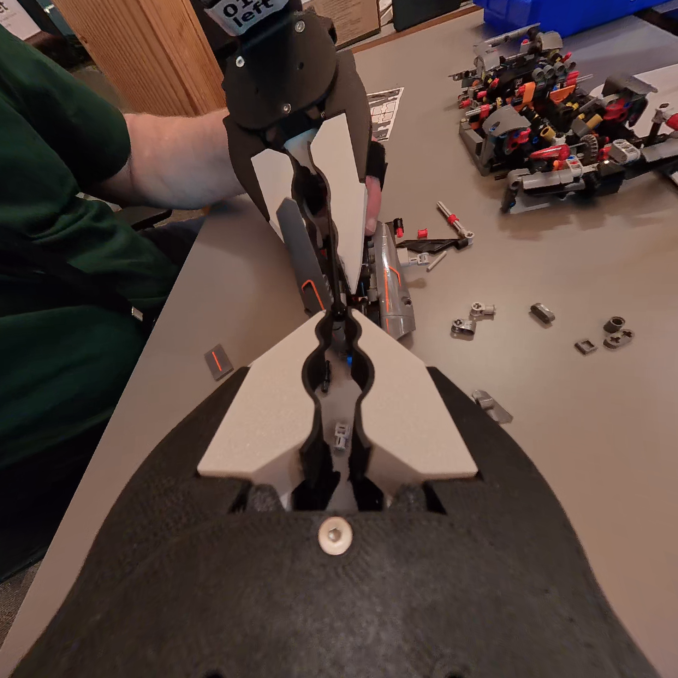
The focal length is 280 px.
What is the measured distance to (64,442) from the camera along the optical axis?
0.231 meters

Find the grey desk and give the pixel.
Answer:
[550,458]

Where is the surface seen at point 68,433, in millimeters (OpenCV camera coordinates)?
(-219, 76, 230)

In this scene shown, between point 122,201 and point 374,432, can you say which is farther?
point 122,201

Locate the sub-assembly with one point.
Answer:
[394,290]

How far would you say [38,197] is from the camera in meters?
0.231

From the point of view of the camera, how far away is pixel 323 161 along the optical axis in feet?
0.560

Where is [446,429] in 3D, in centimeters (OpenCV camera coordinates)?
(2.8, 2.3, 7.4)

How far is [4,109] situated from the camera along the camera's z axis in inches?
8.55

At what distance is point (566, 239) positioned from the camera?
0.719ft

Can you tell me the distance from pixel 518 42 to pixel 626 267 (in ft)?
1.419

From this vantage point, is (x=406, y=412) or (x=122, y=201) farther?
(x=122, y=201)

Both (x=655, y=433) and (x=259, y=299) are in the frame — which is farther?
(x=259, y=299)

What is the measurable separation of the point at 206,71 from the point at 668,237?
85.8cm

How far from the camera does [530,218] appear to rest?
239mm

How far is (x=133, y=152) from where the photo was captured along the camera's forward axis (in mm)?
327

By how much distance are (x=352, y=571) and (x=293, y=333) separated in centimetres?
7.9

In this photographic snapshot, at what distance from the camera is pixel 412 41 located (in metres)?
0.546

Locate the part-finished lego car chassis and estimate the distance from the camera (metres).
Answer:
[550,121], 0.256 metres

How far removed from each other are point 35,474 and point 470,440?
0.331 m
